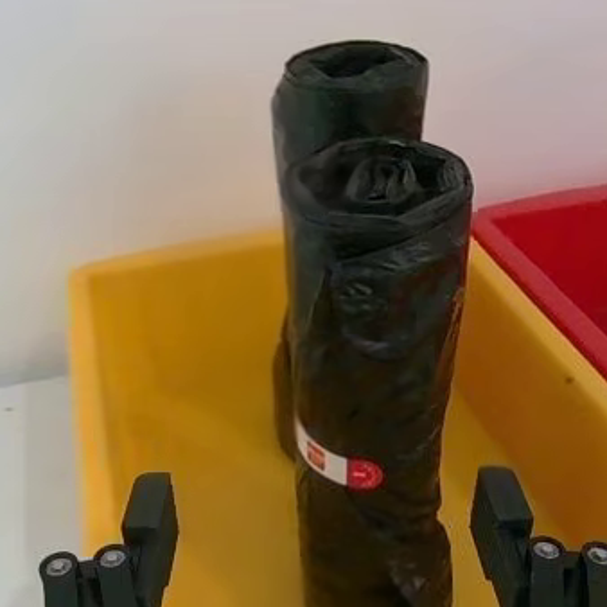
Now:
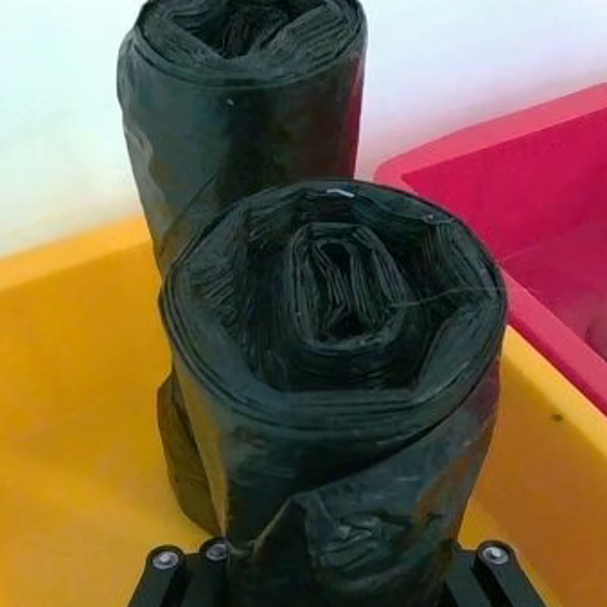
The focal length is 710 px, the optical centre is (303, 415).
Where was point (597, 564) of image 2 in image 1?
[596, 509]
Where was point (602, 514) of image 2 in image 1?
[598, 460]
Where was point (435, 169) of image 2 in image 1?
[521, 218]
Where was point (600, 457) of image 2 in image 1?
[597, 408]
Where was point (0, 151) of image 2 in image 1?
[199, 168]
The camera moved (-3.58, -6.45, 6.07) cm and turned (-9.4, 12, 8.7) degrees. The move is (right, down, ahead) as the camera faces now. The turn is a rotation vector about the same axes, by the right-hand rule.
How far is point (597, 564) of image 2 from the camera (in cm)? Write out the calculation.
Match in image 1: (596, 509)
Lens distortion: small
Without the rotation = (596, 509) rotated by (9.4, -12, -8.7) degrees = (435, 358)
Shift in y = 358 - 564 = -206 px
Pixels from centre = 358 - 415 = -57 px
Depth = (focal length × move down - pixels from centre × move ahead) / shift = (710 × (-6.45) - (-57) × 6.07) / (-206) = (-4579.5 - (-345.99)) / (-206) = -4233.51 / (-206) = 20.6 cm
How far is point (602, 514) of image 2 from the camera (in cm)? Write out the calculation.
Match in image 1: (598, 460)
Lens distortion: small
Without the rotation = (598, 460) rotated by (9.4, -12, -8.7) degrees = (432, 312)
Shift in y = 312 - 514 = -202 px
Pixels from centre = 312 - 415 = -103 px
Depth = (focal length × move down - pixels from centre × move ahead) / shift = (710 × (-6.45) - (-103) × 6.07) / (-202) = (-4579.5 - (-625.21)) / (-202) = -3954.29 / (-202) = 19.6 cm
